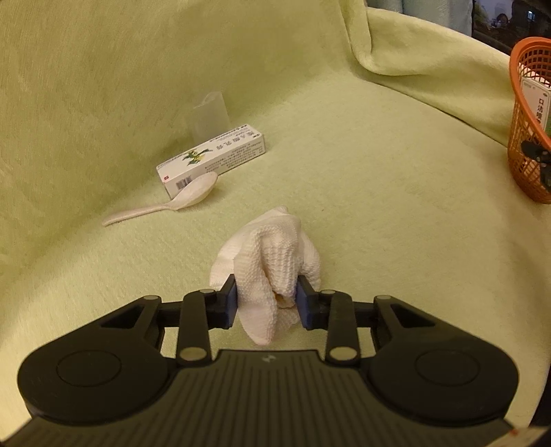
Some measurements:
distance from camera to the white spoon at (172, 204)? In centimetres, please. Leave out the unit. 24.4
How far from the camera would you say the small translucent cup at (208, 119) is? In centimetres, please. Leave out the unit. 27.2
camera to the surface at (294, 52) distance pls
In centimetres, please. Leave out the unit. 33.0
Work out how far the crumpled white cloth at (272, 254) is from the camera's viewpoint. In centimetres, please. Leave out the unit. 12.3
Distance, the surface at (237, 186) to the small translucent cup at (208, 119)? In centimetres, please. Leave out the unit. 9.1
